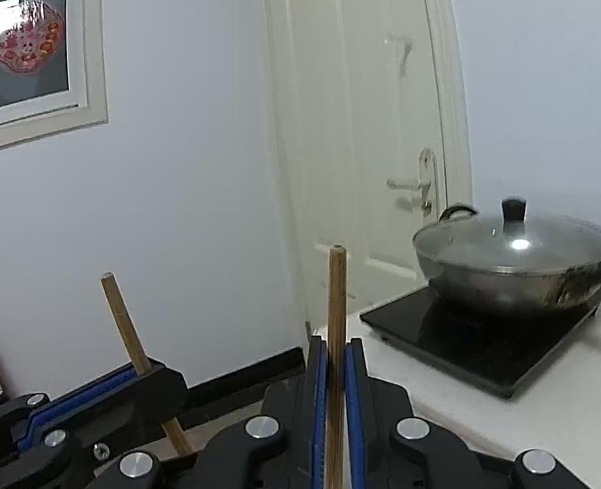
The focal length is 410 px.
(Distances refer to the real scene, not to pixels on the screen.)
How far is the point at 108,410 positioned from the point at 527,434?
41.6 cm

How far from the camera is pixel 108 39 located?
51.35 inches

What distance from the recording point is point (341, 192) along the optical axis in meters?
1.353

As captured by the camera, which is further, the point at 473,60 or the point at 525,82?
the point at 473,60

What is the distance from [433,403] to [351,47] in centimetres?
103.8

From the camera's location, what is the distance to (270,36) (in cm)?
150.1

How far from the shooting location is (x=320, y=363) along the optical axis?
10.6cm

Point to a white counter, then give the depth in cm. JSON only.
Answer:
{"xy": [565, 432], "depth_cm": 33.2}

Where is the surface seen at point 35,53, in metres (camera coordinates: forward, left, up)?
(1.238, 1.078, 0.756)

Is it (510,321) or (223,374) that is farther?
(223,374)

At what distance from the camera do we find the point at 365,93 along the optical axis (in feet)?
3.682

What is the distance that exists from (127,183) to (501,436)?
1.462 metres

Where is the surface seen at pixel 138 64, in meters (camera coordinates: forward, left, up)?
(1.382, 0.638, 0.693)

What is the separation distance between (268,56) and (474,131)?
1.030m

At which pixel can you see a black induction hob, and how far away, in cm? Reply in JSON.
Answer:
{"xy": [479, 340], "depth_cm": 48.4}

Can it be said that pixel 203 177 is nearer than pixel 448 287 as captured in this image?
No

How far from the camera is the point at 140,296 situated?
153.5cm

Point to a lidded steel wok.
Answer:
(512,261)

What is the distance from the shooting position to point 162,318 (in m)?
1.592

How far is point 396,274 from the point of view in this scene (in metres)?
1.204
